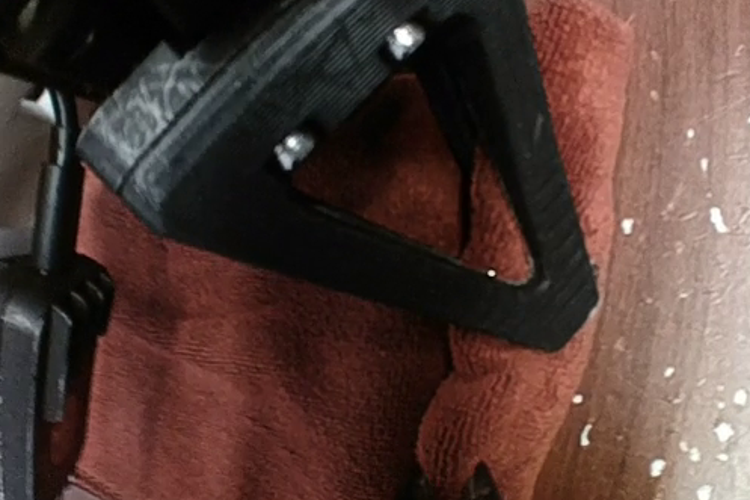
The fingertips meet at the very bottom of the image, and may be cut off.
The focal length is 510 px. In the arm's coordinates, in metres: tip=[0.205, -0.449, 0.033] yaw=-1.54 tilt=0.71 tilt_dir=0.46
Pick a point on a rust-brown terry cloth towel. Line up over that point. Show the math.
Rust-brown terry cloth towel: at (266, 404)
Where the gripper would land: (446, 487)
Gap right in the image ≈ -0.053 m
Gap up in the image ≈ 0.012 m
Image right, in the arm's axes = (cos(yaw), sin(yaw)) = (cos(-1.54), sin(-1.54)) = (0.031, -1.000)
Image up, in the arm's axes = (-sin(yaw), cos(yaw)) = (1.000, 0.031)
Move = gap right × image right + gap up × image up = -0.053 × (0.031, -1.000) + 0.012 × (1.000, 0.031) = (0.010, 0.053) m
Target = tip + move = (0.205, -0.449) + (0.010, 0.053) = (0.215, -0.396) m
Distance to move = √(0.010² + 0.053²) = 0.054 m
Lined up already (within 0.02 m)? 0.054 ≥ 0.02, so no
